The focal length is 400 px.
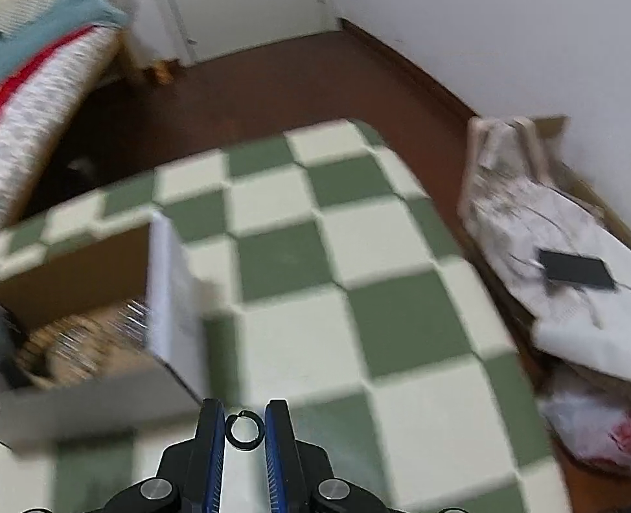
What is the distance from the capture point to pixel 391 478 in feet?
0.627

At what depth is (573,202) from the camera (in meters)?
0.671

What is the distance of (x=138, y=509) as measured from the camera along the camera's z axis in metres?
0.057

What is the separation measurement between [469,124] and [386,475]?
123.6 cm

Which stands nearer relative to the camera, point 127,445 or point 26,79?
point 127,445

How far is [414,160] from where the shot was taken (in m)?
1.131

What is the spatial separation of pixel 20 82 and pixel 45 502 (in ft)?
4.291

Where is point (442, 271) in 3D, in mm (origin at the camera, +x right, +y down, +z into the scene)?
(94, 9, 284)

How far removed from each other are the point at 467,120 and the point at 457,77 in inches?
5.83

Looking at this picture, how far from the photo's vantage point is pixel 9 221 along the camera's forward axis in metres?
0.572

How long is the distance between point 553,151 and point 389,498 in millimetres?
765

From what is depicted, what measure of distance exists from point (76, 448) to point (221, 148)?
3.956 ft

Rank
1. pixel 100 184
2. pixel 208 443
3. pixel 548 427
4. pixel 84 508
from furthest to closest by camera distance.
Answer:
pixel 100 184
pixel 548 427
pixel 84 508
pixel 208 443

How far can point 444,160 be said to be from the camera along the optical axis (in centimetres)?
112.4

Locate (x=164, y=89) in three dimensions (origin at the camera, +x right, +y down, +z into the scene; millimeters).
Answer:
(-727, -880, 1823)

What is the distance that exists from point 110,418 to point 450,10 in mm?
1309

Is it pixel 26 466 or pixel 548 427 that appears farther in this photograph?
pixel 548 427

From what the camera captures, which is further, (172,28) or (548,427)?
(172,28)

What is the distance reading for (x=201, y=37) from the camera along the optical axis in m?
1.924

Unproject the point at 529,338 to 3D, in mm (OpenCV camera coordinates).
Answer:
(402, 134, 652)

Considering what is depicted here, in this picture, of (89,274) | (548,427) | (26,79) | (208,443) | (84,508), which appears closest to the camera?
(208,443)

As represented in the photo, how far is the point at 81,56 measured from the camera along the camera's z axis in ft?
3.645

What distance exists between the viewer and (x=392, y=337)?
252 mm
